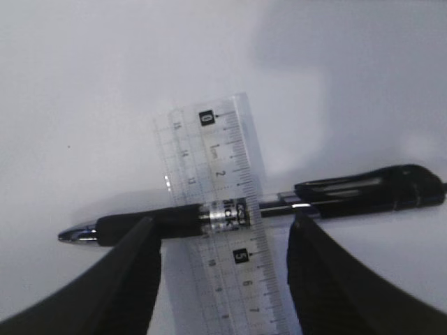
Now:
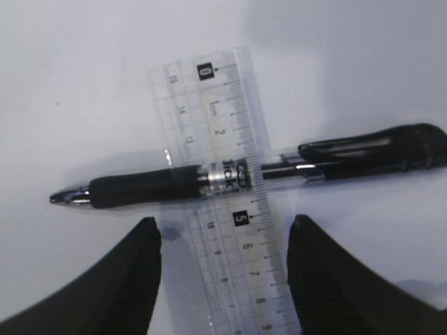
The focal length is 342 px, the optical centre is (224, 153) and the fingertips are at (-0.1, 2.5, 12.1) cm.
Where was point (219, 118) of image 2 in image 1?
[220, 161]
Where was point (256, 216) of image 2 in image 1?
[256, 253]
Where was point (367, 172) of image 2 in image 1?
[361, 210]
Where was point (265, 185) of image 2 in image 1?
[263, 224]
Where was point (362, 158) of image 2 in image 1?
[355, 197]
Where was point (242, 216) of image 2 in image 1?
[242, 254]
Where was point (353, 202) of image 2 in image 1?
[349, 239]
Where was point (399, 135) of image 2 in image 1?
[389, 175]
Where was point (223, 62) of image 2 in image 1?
[223, 110]
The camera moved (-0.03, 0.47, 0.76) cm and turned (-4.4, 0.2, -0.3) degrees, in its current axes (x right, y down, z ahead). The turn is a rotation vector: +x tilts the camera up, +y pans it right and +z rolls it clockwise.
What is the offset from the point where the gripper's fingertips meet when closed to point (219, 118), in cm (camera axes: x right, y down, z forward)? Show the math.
Match in image 1: (220, 161)
Lens distortion: small, but the shift is too small to rely on once the turn is undone
Estimated depth ≈ 11.4 cm
Right of the camera = (x - centre x) × depth / focal length = (219 - 224) × 11.4 / 342 = -0.2 cm
Down from the camera = (y - centre y) × depth / focal length = (118 - 153) × 11.4 / 342 = -1.2 cm
From the fingertips = (right, down, depth) - fingertips = (-0.2, -1.2, 11.4) - (-0.1, 2.5, 12.1) = (-0.1, -3.7, -0.7) cm
Is that point where the fingertips would close? no
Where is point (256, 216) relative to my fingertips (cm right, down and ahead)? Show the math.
Match in image 1: (256, 253)
Lens distortion: small
Corrected for the turn = (256, 253) rotated by (4.4, -0.2, 0.3) degrees = (254, 225)
Shift in y = 225 - 216 = 9 px, too small to triangulate
Estimated depth ≈ 11.6 cm
Right of the camera = (x - centre x) × depth / focal length = (256 - 224) × 11.6 / 342 = 1.1 cm
Down from the camera = (y - centre y) × depth / focal length = (216 - 153) × 11.6 / 342 = 2.1 cm
From the fingertips = (right, down, depth) - fingertips = (1.1, 2.1, 11.6) - (-0.1, 2.5, 12.1) = (1.2, -0.4, -0.5) cm
Is that point where the fingertips would close? yes
